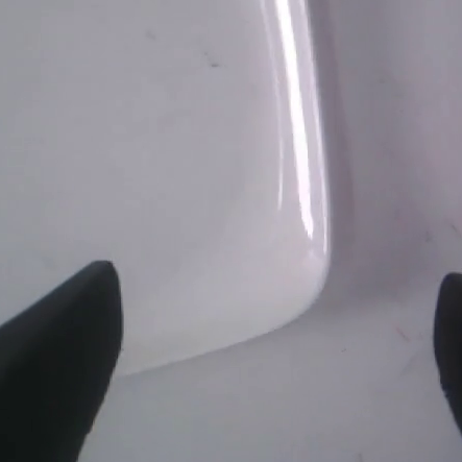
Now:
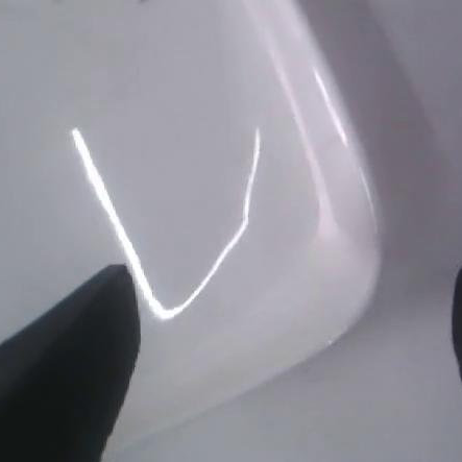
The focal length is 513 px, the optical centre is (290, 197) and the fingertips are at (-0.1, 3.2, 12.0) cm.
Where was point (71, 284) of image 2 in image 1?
[74, 266]
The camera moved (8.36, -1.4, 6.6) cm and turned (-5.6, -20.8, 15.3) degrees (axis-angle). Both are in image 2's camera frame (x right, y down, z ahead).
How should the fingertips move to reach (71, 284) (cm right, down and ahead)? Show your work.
In image 1: (74, 266)
Lens distortion: small
With the camera's turn undone = (74, 266) rotated by (5.6, 20.8, -15.3) degrees = (288, 239)
Shift in x = 288 - 71 = 217 px
Pixels from centre = 288 - 290 = -2 px
Depth = (focal length · move right - pixels from centre · move ahead) / shift = (513 · 8.36 - (-2) · 6.6) / 217 = (4288.68 - (-13.2)) / 217 = 4301.88 / 217 = 19.8 cm
Right of the camera = (x - centre x) · depth / focal length = (71 - 290) · 19.8 / 513 = -8.5 cm
Down from the camera = (y - centre y) · depth / focal length = (284 - 197) · 19.8 / 513 = 3.4 cm
Offset = (right, down, depth) - fingertips = (-8.5, 3.4, 19.8) - (-0.1, 3.2, 12.0) = (-8.4, 0.2, 7.8) cm
Would closing now pinch that exact spot? no
